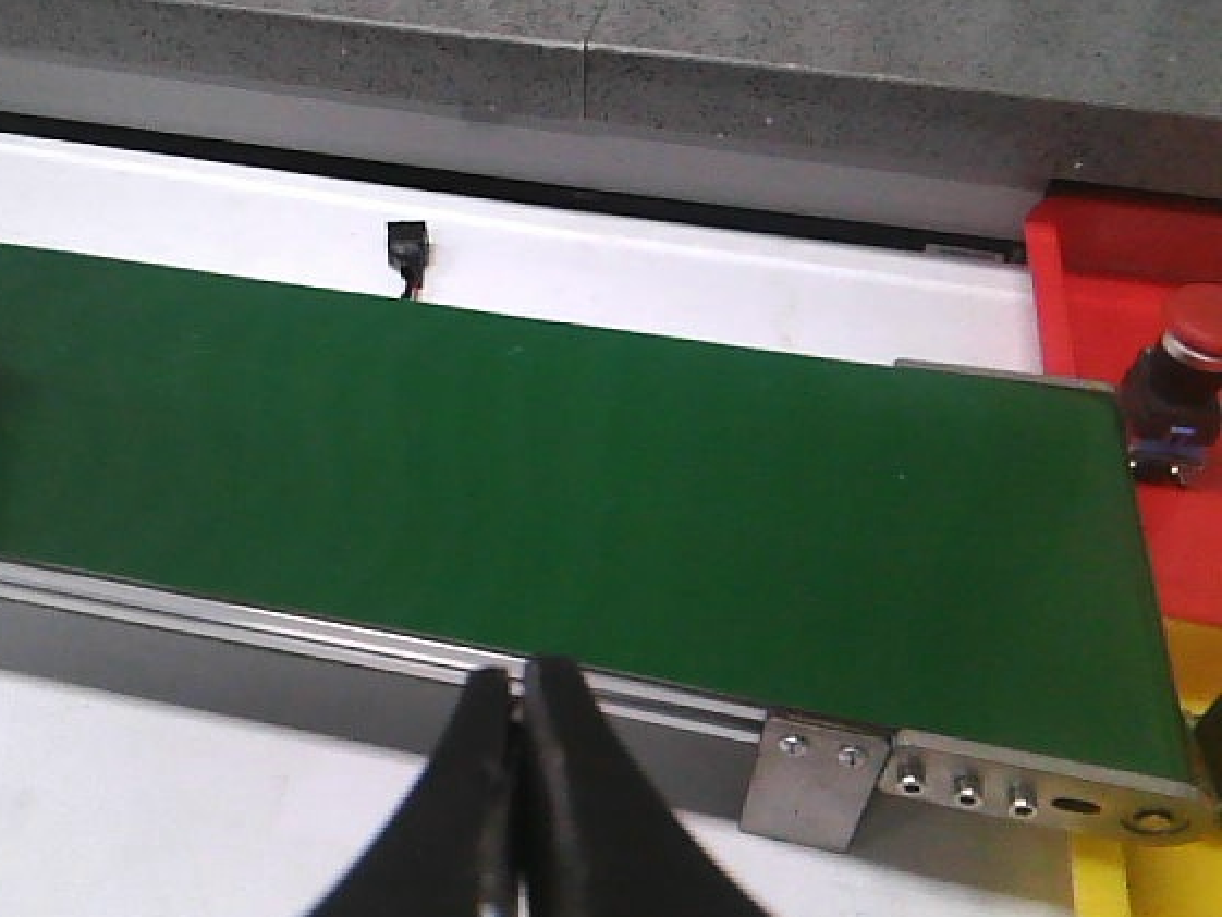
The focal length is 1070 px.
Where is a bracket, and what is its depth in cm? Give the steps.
Pixel: (809, 778)
Edges: (754, 768), (868, 796)
Size in the image = sqrt((868 - 754)^2 + (796 - 768)^2) = 117 px
Physical size ≈ 3.2 cm
Distance = focal length * physical size / size in the image = 1070 * 3.2 / 117 = 29.3 cm
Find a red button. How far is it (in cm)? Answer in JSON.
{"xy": [1175, 377], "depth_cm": 40.3}
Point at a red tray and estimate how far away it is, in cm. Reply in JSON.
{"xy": [1105, 249], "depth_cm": 51.5}
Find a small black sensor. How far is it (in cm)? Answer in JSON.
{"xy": [408, 249], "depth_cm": 53.5}
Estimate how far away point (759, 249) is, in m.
0.550
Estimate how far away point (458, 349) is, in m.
0.394
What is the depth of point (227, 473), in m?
0.356
